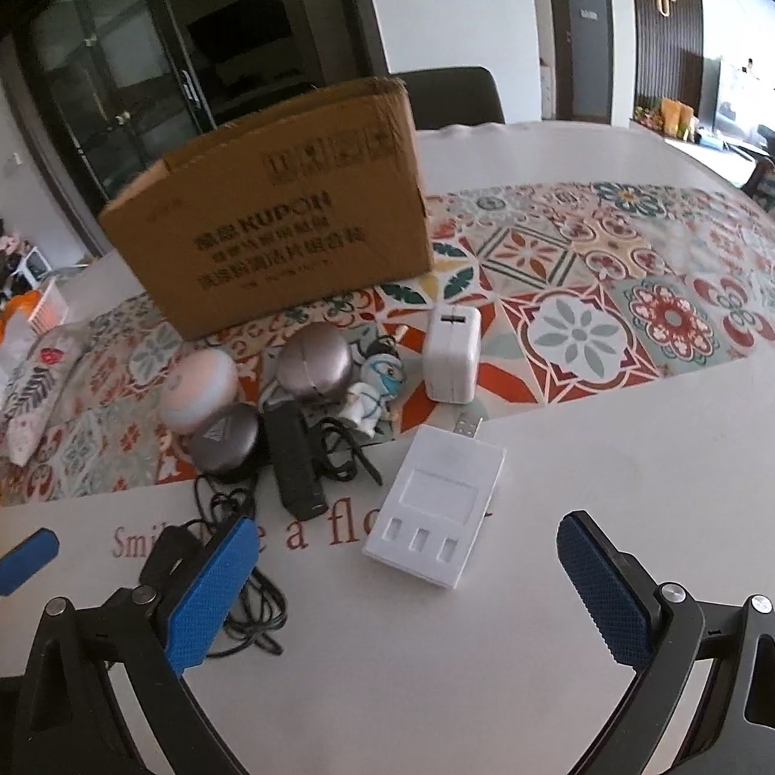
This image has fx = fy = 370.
(1) Suppose the patterned runner seen at (580, 334) is centered in the frame; which way should the camera turn to center the white battery charger seen at (437, 507) instead, left or right?
Solution: left
(2) Which edge of the image, right or left, should be trimmed inward to remove the patterned runner seen at (580, 334) while keeping the small figurine seen at (378, 388)?
Solution: right
